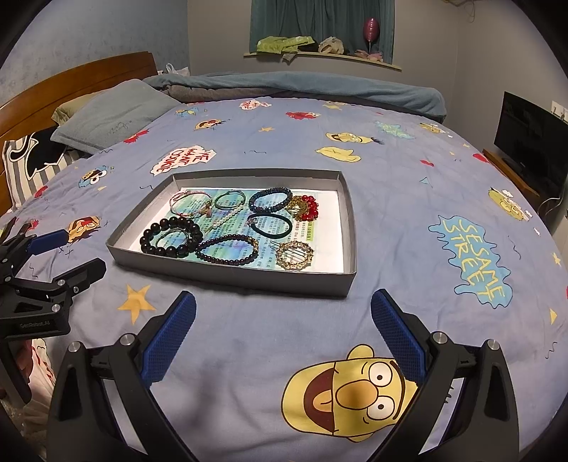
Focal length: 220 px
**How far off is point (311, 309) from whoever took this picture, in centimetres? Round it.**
From where the picture was taken, point (311, 309) is about 18 cm away.

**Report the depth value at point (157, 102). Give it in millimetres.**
Point (157, 102) has a depth from the camera of 917 mm.

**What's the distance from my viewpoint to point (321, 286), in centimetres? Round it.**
From the viewpoint of this photo, point (321, 286) is 18 cm away.

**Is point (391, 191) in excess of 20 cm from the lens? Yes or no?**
yes

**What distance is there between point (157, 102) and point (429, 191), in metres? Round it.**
The estimated distance from point (429, 191) to point (157, 102) is 1.31 m.

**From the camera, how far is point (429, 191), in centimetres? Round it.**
Relative to the camera, point (429, 191) sits at a depth of 33 cm.

